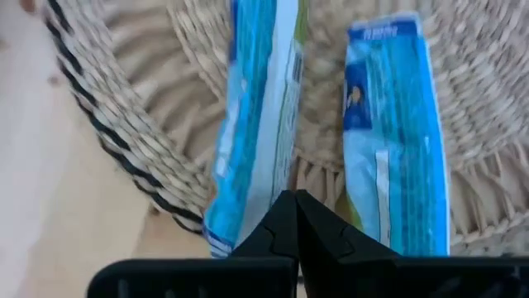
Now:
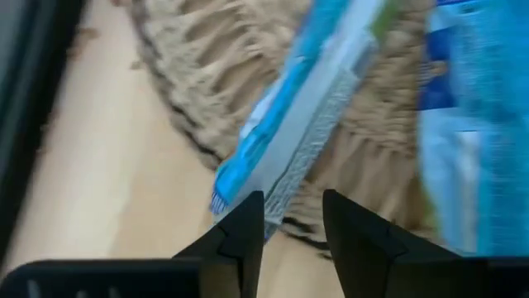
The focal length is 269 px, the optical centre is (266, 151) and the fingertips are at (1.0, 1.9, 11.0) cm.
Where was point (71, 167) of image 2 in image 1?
out of view
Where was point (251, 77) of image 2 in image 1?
[185, 99]
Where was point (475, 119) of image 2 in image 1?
[386, 140]
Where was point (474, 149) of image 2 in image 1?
[386, 166]
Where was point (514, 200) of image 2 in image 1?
[416, 210]
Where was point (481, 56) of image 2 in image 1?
[386, 87]
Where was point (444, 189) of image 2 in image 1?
[366, 201]
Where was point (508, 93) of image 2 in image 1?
[406, 119]
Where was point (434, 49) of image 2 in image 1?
[351, 78]
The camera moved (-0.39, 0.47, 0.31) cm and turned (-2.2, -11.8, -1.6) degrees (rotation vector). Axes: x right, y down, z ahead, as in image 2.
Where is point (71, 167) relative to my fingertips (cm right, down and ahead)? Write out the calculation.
In image 1: out of view, so can't triangulate
Estimated depth ≈ 16.0 cm
Right of the camera ≈ -11.8 cm
Down from the camera ≈ 0.9 cm
Offset = (right, down, depth) − fingertips = (-11.8, 0.9, 16.0) − (1.0, 1.9, 11.0) = (-12.8, -1.0, 5.0) cm
Between the fingers? no
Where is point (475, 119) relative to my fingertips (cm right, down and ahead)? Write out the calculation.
In image 1: (386, 140)
Lens distortion: small, but the shift is too small to rely on once the turn is undone
Estimated depth ≈ 9.6 cm
Right of the camera = (x − centre x) × depth / focal length = (475 − 266) × 9.6 / 269 = 7.5 cm
Down from the camera = (y − centre y) × depth / focal length = (119 − 151) × 9.6 / 269 = -1.1 cm
Offset = (right, down, depth) − fingertips = (7.5, -1.1, 9.6) − (1.0, 1.9, 11.0) = (6.5, -3.0, -1.4) cm
Between the fingers? no
